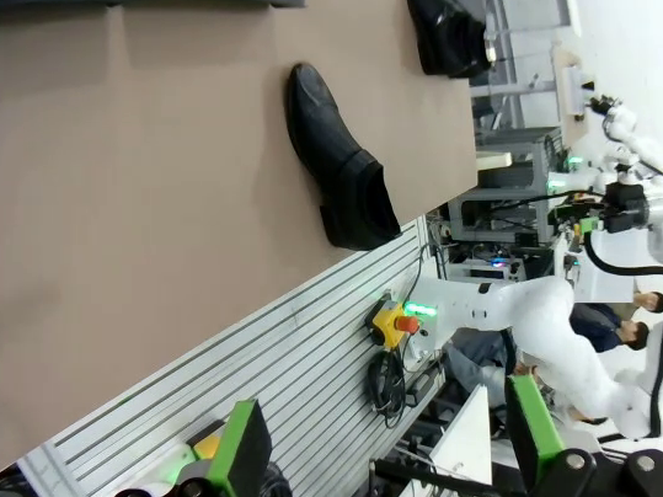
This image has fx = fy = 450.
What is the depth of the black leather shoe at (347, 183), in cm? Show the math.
Real span ≈ 27.2 cm
Endpoints: (302, 64), (372, 248)
Apparent span = √((372 − 302)² + (248 − 64)²) = 197 px
Depth = focal length × real span ÷ apparent span = 450 × 27.2 ÷ 197 = 62.1 cm
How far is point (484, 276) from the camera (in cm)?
290.5
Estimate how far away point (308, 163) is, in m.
0.59
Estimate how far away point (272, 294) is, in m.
0.56
